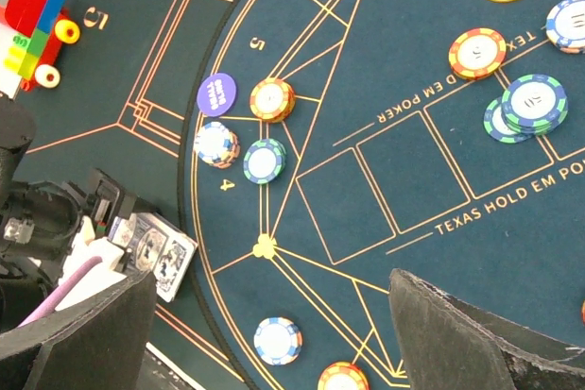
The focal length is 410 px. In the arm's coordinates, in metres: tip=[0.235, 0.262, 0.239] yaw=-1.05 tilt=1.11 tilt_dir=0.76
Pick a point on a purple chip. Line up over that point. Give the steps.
Purple chip: at (216, 93)
Where the gripper would land: (382, 318)
Error right in the image: about -0.151 m
Error up in the image: about 0.231 m
Image right, in the arm's axes = (cos(yaw), sin(yaw)) = (cos(-1.05), sin(-1.05)) = (0.498, -0.867)
Image up, in the arm's axes = (-sin(yaw), cos(yaw)) = (0.867, 0.498)
Move = error right * image right + error up * image up = -0.151 * (0.498, -0.867) + 0.231 * (0.867, 0.498) = (0.125, 0.246) m
New position = tip + move = (0.235, 0.262) + (0.125, 0.246) = (0.360, 0.508) m
Distance to move = sqrt(0.125^2 + 0.246^2) = 0.276 m
Lined up before moving (within 0.02 m)? 0.276 >= 0.02, so no
